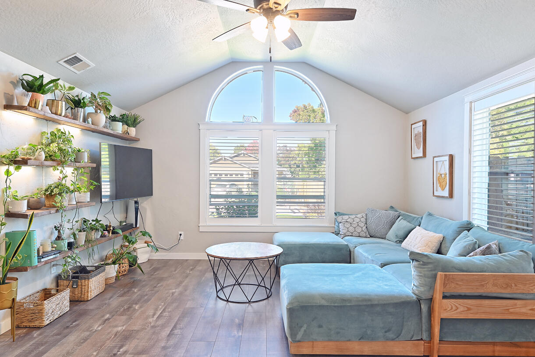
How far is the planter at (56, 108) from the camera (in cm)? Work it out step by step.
Endpoints: (46, 105), (65, 105)
Real size ≈ 18.3 cm
Size in the image = 65 - 46 = 19 px
Focal length ≈ 340 px
Depth = focal length · real size / size in the image = 340 · 18.3 / 19 = 327.5 cm
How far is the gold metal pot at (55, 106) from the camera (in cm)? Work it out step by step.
Endpoints: (46, 105), (65, 105)
Real size ≈ 18.3 cm
Size in the image = 65 - 46 = 19 px
Depth = focal length · real size / size in the image = 340 · 18.3 / 19 = 327.5 cm
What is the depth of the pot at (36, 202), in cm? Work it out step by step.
Endpoints: (27, 203), (44, 203)
Real size ≈ 15.4 cm
Size in the image = 44 - 27 = 17 px
Depth = focal length · real size / size in the image = 340 · 15.4 / 17 = 308.0 cm
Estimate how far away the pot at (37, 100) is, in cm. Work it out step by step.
Endpoints: (38, 93), (34, 108)
Real size ≈ 13.6 cm
Size in the image = √((38 - 34)² + (108 - 93)²) = 16 px
Depth = focal length · real size / size in the image = 340 · 13.6 / 16 = 289.0 cm
